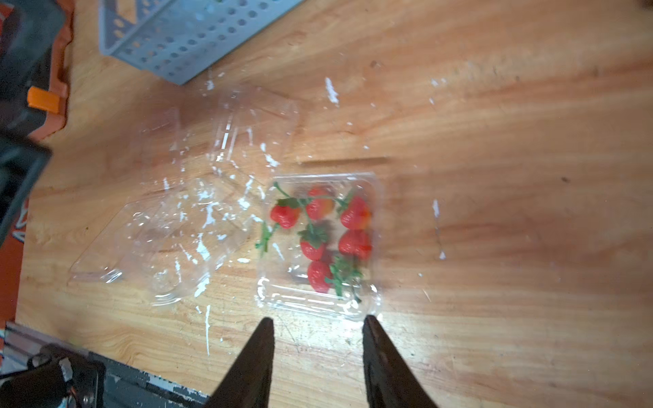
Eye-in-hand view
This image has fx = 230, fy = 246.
how far do I still have to push forward to be even with the container at (x=293, y=285)
(Unit: centimetres)
9.7
how far do I still have to push forward to be even with the small red green-capped strawberry at (x=314, y=237)
(Unit: centimetres)
11.2
Test item: indicate whether the container at (x=293, y=285) is located left or right of the gripper.
left
